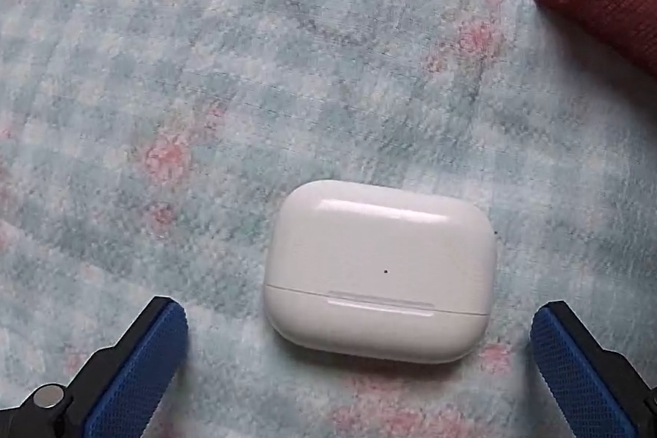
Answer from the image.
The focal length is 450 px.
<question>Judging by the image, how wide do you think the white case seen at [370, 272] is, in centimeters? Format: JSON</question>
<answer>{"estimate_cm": 5.6}</answer>
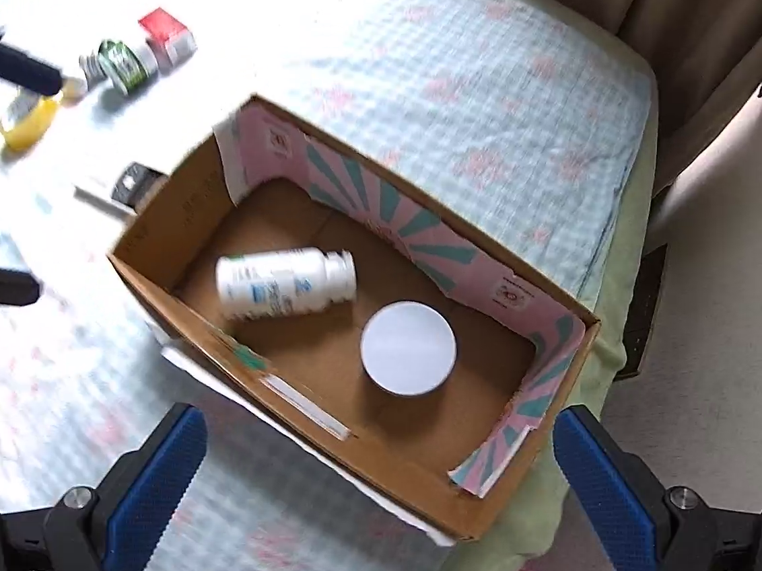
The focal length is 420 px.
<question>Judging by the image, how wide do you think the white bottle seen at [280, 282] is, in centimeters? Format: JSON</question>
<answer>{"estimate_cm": 4.9}</answer>
